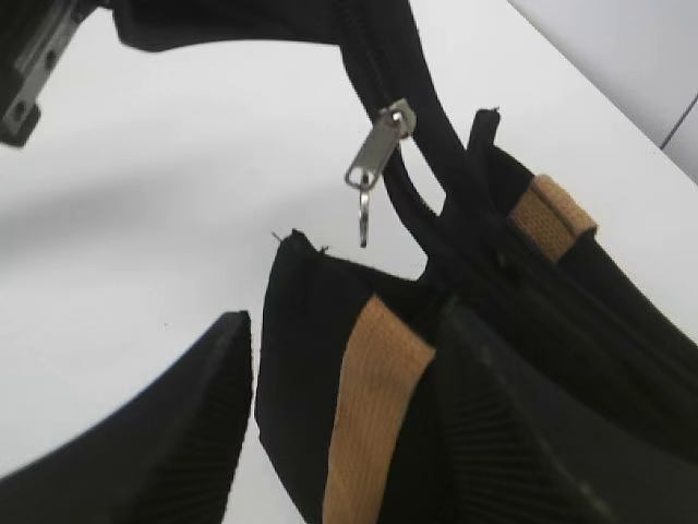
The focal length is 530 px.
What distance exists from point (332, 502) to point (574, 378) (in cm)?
11.5

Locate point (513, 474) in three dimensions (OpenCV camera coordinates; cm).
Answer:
(2.3, 3.3, 7.8)

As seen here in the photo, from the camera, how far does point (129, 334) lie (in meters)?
0.361

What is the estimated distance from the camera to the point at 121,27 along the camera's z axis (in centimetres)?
16.4

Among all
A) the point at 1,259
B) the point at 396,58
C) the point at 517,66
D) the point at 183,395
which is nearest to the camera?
the point at 183,395

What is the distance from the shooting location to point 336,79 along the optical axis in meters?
0.483

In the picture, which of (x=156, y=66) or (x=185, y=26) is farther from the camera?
(x=156, y=66)

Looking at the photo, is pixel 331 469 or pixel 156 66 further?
pixel 156 66

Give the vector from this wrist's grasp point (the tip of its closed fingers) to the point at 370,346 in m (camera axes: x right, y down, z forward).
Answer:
(0.007, 0.008, 0.048)

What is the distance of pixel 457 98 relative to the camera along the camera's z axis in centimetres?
47.1

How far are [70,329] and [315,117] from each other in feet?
0.816

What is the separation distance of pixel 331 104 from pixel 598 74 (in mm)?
248

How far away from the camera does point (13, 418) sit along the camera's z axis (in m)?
0.333

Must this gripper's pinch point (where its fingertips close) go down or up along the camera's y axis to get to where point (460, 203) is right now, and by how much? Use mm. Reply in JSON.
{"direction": "up", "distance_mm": 39}

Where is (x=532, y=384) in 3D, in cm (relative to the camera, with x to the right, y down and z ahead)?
(2.9, 2.3, 8.6)

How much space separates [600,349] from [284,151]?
32.1 centimetres

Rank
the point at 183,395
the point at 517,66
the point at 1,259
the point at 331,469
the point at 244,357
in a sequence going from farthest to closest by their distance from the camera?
the point at 517,66
the point at 1,259
the point at 331,469
the point at 244,357
the point at 183,395

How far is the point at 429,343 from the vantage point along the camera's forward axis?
0.542ft

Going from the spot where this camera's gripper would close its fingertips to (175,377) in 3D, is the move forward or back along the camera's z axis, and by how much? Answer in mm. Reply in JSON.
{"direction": "back", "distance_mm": 32}

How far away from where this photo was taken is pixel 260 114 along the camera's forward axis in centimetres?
46.2

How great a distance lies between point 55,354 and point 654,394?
345mm

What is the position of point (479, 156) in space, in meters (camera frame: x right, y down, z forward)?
(0.049, -0.033, 0.206)

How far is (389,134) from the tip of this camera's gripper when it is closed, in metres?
0.071

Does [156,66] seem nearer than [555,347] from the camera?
No

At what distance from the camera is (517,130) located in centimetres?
45.1

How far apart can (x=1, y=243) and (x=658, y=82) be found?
1.744 feet

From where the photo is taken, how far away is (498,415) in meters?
0.084
